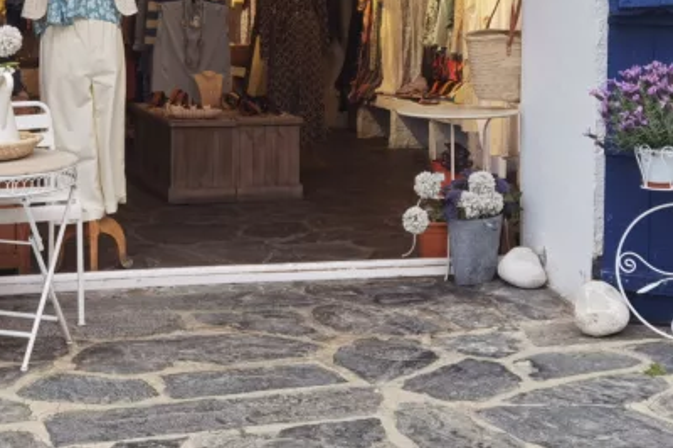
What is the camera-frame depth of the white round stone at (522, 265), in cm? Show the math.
Edge pixels: (496, 273), (546, 273)
Actual span across the view ≈ 24.5 cm
Apparent span = 546 - 496 = 50 px
Focal length ≈ 1300 px
Distance from the camera = focal length × actual span / apparent span = 1300 × 24.5 / 50 = 637.0 cm
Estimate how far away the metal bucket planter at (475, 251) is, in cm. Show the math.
Edge pixels: (475, 218), (475, 287)
Actual span across the view ≈ 34.1 cm
Apparent span = 287 - 218 = 69 px
Distance from the camera = focal length × actual span / apparent span = 1300 × 34.1 / 69 = 642.5 cm
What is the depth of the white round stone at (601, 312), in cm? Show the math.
Edge pixels: (572, 311), (630, 311)
Actual span across the view ≈ 24.8 cm
Apparent span = 630 - 572 = 58 px
Distance from the camera = focal length × actual span / apparent span = 1300 × 24.8 / 58 = 555.9 cm
